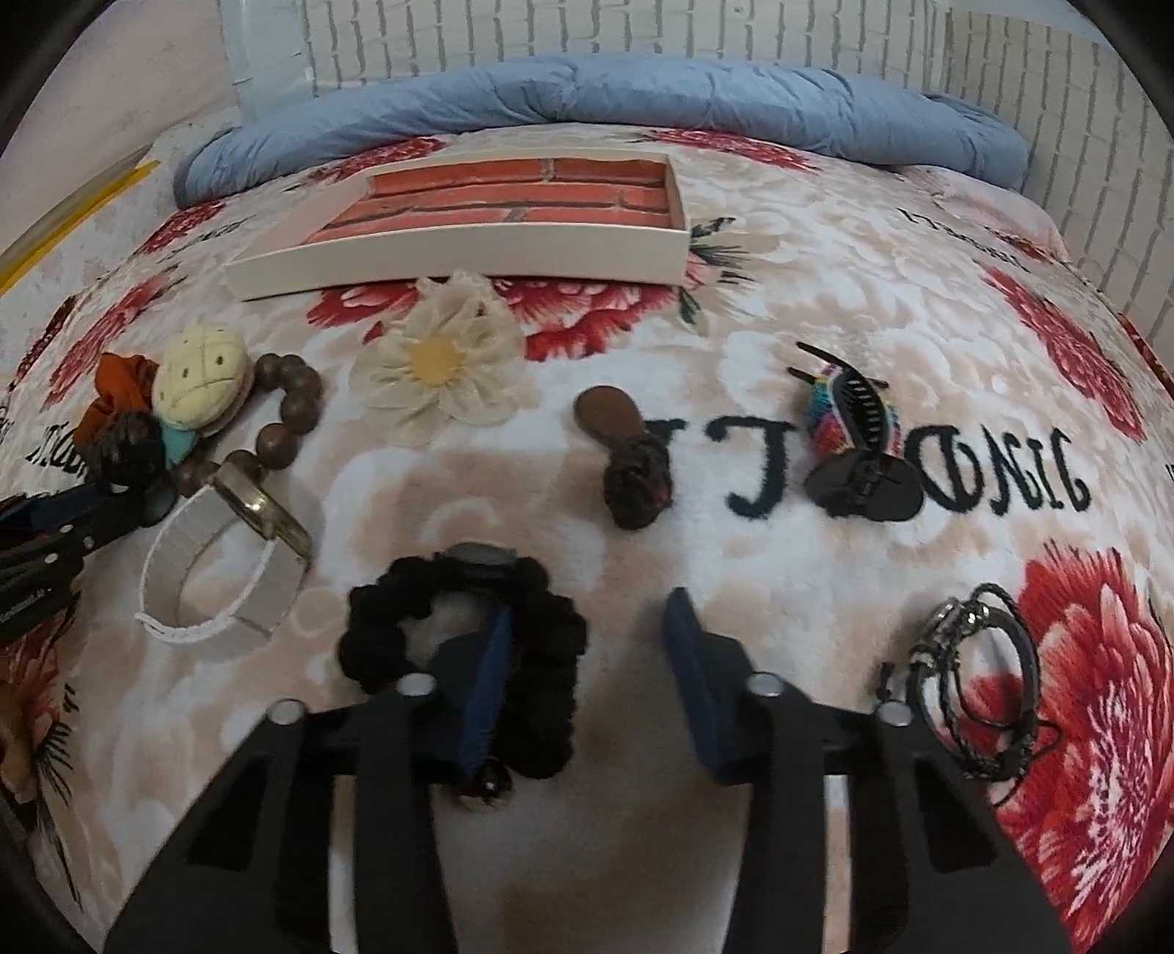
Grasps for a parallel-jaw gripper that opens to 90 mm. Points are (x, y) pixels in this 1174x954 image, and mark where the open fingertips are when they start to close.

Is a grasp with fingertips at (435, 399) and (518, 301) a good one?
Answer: No

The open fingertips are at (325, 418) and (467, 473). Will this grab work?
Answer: No

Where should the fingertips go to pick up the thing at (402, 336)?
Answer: [[346, 408], [529, 321]]

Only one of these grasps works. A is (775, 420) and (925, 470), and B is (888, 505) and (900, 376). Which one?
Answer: A

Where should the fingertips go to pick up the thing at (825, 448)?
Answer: [[784, 396], [911, 440]]

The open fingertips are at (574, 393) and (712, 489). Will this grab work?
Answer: No

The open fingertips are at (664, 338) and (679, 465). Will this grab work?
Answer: No

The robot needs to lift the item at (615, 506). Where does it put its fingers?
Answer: [[573, 485], [701, 490]]

